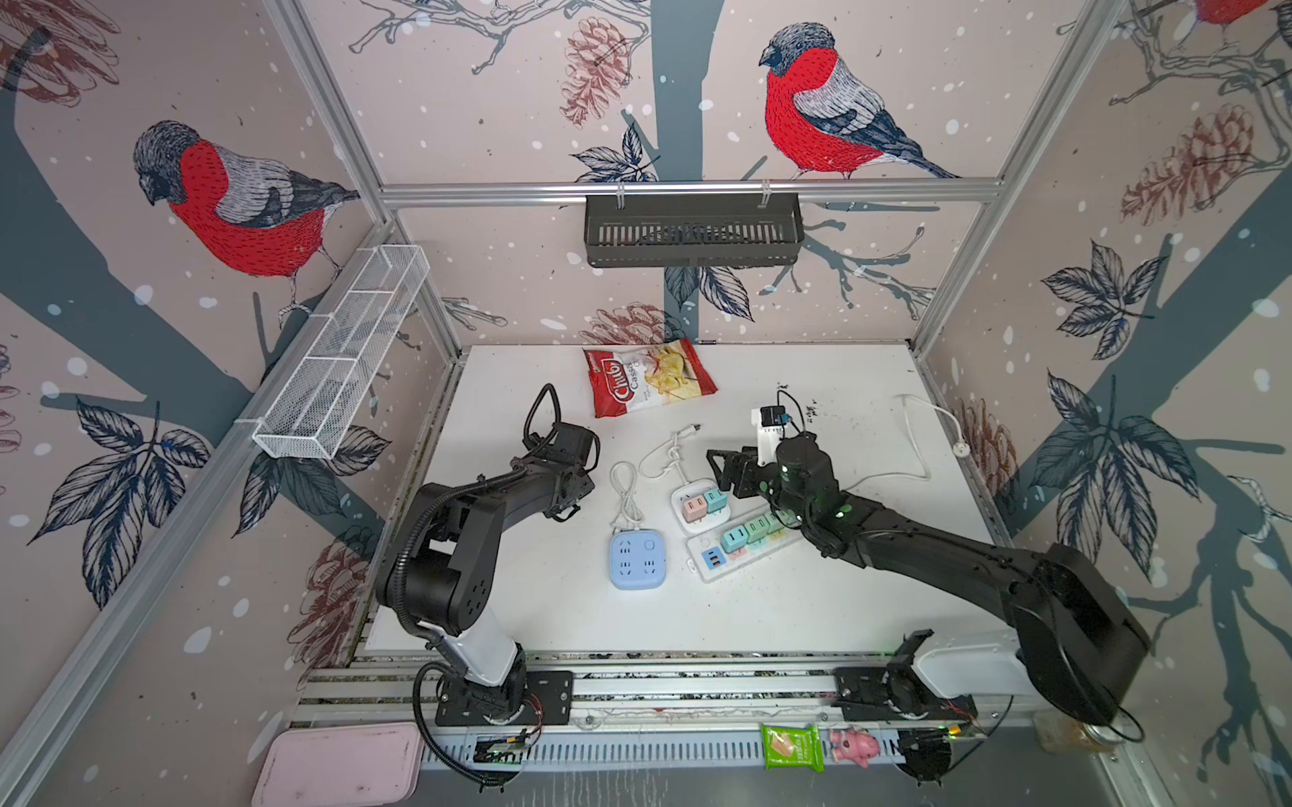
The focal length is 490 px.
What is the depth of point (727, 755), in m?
0.706
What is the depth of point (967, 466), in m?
1.067
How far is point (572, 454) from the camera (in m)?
0.777
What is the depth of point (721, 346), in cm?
127.4
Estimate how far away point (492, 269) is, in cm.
110.4
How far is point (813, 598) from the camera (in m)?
0.843
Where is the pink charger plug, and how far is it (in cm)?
(694, 510), 87.5 cm
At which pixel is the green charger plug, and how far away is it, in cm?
(754, 530), 84.9 cm
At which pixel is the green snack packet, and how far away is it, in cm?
(782, 748), 69.5 cm
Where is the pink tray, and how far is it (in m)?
(380, 754), 0.688 m
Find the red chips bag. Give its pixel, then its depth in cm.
(622, 380), 109.8 cm
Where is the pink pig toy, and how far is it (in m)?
(861, 746), 0.685 m
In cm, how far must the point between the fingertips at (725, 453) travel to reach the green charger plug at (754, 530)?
14.3
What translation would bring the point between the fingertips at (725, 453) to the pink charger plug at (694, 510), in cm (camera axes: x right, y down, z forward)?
-5.2, 10.6, 2.9
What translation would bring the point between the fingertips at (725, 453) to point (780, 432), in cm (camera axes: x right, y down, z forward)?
7.0, -4.7, -10.8
